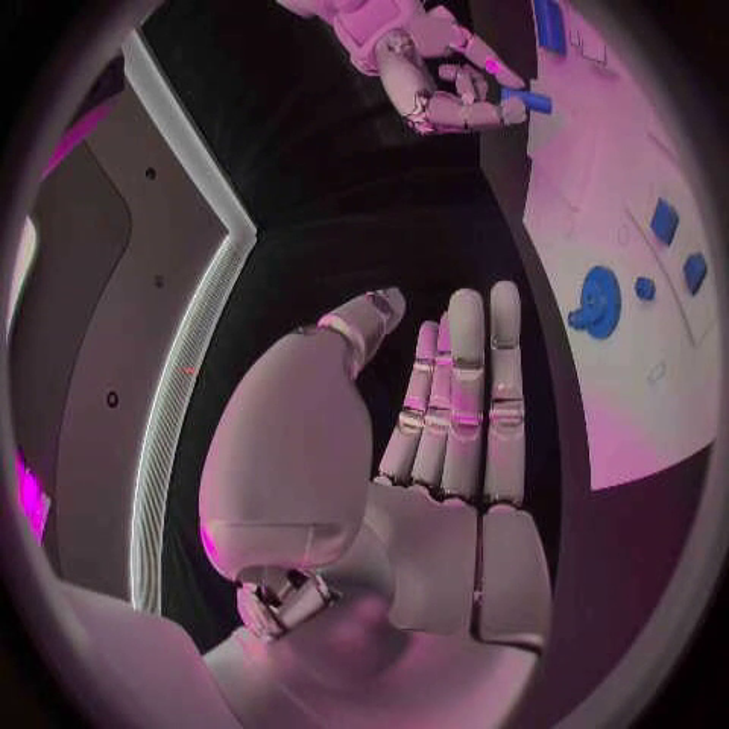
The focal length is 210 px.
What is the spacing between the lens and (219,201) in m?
1.355

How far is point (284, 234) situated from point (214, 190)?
901 mm

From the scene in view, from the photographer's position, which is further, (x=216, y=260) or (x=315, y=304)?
(x=216, y=260)

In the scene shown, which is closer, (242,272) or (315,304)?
(315,304)

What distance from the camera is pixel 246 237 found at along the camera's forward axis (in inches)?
61.31

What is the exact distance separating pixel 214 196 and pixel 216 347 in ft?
3.789

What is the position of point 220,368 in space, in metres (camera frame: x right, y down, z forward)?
(-0.928, 0.014, 1.123)

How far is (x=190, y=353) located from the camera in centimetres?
116.5

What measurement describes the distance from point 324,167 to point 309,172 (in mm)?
133

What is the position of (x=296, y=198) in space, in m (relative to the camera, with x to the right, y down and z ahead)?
(-0.519, -0.991, 1.291)

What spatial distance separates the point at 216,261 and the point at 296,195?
2.581ft

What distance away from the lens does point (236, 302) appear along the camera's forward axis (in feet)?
4.313

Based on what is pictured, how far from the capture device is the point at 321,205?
1.237m

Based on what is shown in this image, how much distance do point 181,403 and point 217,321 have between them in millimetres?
566

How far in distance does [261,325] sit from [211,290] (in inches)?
28.07

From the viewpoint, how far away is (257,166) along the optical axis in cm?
118.8

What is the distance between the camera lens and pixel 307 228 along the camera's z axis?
124.9 centimetres

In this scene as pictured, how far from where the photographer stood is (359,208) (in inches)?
41.23

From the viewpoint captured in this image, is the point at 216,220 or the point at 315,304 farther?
the point at 216,220

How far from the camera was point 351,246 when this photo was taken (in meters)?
0.993

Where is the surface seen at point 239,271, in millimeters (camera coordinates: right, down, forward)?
(-1086, -642, 1493)
